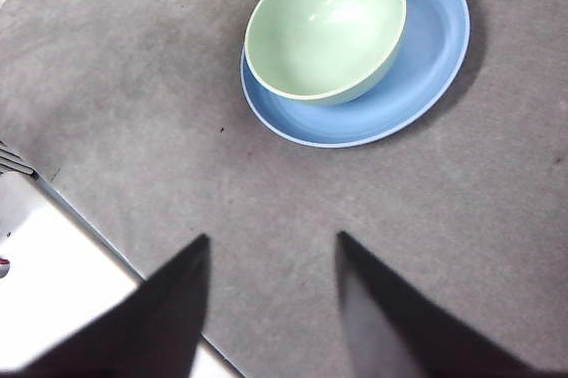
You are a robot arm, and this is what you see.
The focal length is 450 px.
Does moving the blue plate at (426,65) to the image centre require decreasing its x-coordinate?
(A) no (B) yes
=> (B)
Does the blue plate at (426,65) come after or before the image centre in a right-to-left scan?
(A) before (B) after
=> (A)
